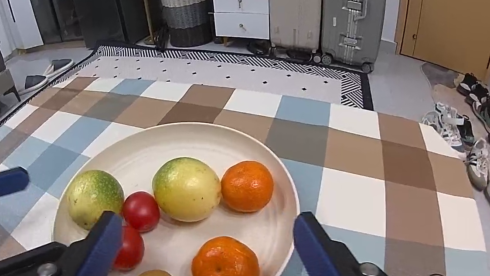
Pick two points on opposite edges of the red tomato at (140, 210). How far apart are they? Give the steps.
Real size: about 3.0 cm
Endpoints: (127, 197), (155, 225)
Size in the image = sqrt((155 - 127)^2 + (225 - 197)^2) = 40 px
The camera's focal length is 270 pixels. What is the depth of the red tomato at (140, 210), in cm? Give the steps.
Depth = focal length * real size / size in the image = 270 * 3.0 / 40 = 20.2 cm
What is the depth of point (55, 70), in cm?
173.5
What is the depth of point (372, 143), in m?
0.253
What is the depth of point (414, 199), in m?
0.191
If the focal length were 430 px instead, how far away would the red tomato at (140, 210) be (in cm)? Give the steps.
Depth = focal length * real size / size in the image = 430 * 3.0 / 40 = 32.2 cm
